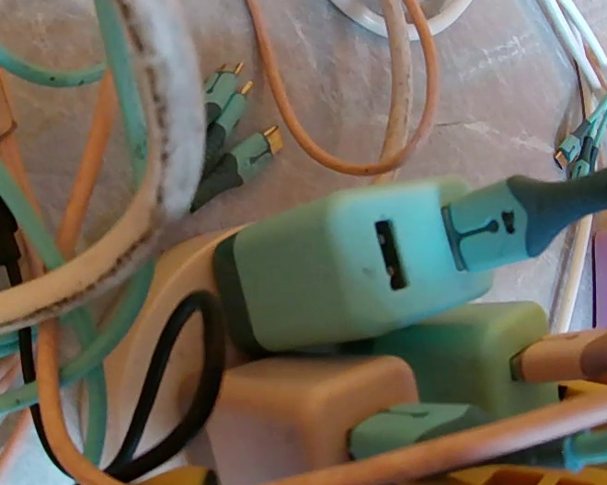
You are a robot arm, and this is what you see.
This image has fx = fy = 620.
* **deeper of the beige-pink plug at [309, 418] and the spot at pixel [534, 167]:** the spot at pixel [534, 167]
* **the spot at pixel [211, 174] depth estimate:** 6.6 inches
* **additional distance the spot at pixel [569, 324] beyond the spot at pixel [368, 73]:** 3.0 inches
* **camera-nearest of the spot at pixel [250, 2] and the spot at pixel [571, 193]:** the spot at pixel [571, 193]
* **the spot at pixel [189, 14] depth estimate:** 6.8 inches
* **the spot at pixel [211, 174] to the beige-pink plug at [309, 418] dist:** 3.6 inches
